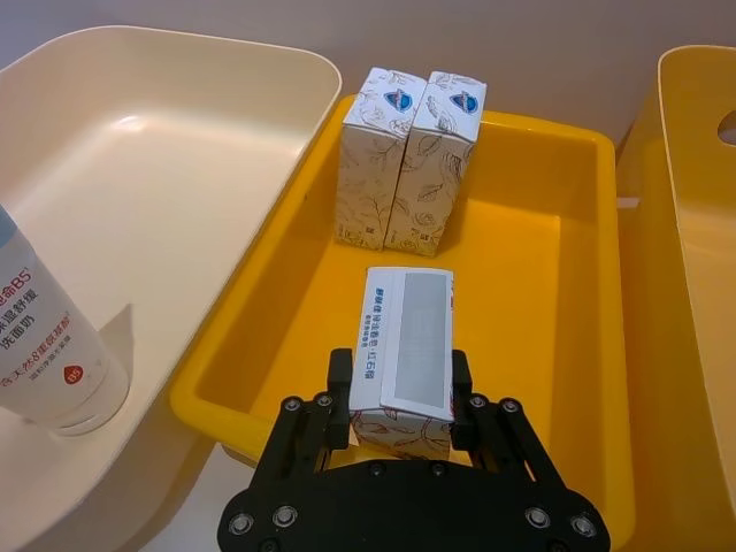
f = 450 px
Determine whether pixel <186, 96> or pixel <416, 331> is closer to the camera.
pixel <416, 331>
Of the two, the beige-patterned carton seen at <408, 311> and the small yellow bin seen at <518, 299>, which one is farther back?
the small yellow bin
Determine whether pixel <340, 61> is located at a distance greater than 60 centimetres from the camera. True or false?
false
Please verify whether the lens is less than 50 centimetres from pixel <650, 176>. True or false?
true
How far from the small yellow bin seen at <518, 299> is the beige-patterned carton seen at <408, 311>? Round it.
around 15 centimetres
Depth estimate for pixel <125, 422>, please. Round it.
around 25 centimetres
